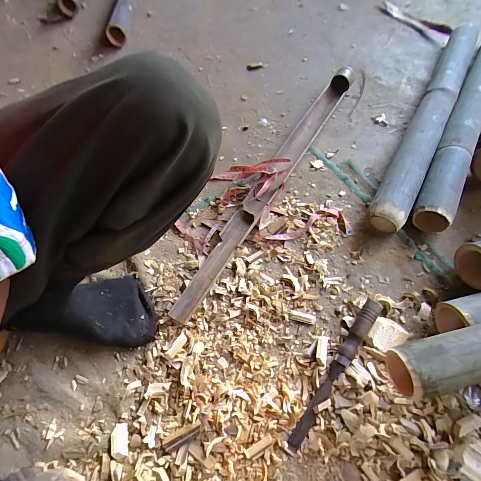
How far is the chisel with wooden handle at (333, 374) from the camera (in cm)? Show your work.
Endpoints: (376, 300), (287, 451)
Actual span ≈ 25.0 cm
Span in pixels = √((376 − 287)² + (451 − 300)²) = 175 px
Focal length ≈ 310 px
Depth = focal length × actual span / span in pixels = 310 × 25.0 / 175 = 44.3 cm
